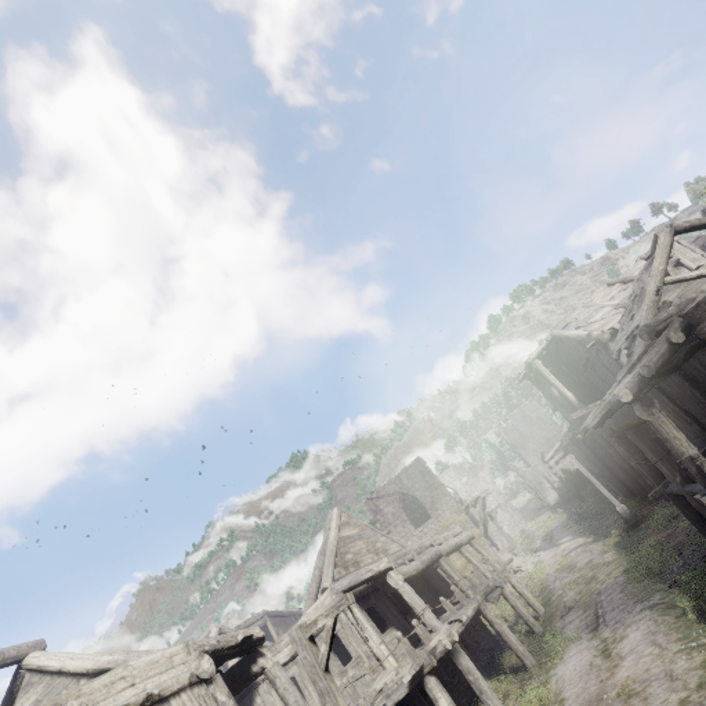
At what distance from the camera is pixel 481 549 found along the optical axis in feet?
78.1

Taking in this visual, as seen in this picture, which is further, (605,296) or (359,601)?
(605,296)

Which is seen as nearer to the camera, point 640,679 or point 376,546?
point 640,679

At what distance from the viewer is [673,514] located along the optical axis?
843 inches

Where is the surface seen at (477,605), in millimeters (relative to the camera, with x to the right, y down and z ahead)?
(4561, 9352, 16466)

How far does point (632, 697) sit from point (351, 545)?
454 inches

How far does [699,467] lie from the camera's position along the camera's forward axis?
395 inches

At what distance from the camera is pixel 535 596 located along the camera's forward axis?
2685 cm

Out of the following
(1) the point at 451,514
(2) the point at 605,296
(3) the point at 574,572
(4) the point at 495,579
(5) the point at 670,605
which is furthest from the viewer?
(1) the point at 451,514

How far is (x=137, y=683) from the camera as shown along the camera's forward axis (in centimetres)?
792

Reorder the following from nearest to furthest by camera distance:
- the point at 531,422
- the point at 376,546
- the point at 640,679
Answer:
the point at 640,679, the point at 376,546, the point at 531,422

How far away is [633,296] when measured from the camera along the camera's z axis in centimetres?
1867

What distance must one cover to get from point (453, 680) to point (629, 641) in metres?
6.88

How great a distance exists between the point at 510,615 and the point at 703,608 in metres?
18.9

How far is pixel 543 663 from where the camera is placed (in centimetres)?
1546

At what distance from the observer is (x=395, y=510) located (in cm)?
3517

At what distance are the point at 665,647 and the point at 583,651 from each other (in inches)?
155

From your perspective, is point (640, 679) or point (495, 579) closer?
point (640, 679)

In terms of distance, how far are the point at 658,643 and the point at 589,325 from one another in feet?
59.7

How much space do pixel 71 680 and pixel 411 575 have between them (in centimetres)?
1009

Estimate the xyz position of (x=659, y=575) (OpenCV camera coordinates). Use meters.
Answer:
(10.36, 7.56, 15.35)

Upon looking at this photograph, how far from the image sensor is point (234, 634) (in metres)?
10.4

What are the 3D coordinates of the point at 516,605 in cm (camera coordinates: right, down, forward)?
(744, 1163, 2054)
